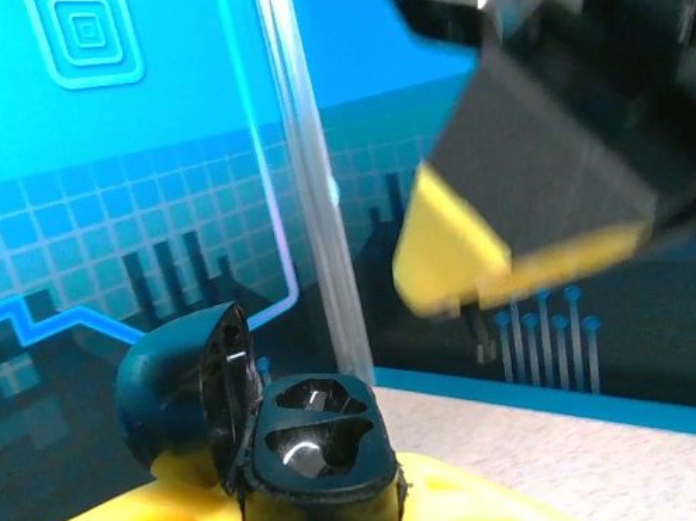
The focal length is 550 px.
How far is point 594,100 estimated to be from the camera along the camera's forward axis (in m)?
0.138

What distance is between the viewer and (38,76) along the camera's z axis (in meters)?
0.535

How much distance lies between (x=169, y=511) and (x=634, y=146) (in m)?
0.124

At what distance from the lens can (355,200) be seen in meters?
0.812

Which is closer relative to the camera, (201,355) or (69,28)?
(201,355)

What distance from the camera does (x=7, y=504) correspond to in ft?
1.615

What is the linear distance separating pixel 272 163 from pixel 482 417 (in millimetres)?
444

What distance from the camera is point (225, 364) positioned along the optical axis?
0.081 meters

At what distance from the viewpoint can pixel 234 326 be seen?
0.296 feet

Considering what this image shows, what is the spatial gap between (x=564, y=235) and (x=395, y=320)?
0.723 meters

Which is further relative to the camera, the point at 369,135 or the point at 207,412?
the point at 369,135

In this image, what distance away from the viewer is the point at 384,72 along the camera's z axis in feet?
2.364

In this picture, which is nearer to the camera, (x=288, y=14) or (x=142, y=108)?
(x=142, y=108)

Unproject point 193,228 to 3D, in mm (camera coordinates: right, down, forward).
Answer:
(-193, -40, 675)

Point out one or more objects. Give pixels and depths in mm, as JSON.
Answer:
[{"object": "black charging case", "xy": [317, 445], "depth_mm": 75}]

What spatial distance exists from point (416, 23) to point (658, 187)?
106 mm

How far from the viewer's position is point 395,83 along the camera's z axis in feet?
2.350

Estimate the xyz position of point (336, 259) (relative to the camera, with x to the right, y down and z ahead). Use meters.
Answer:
(-0.018, -0.002, 0.845)
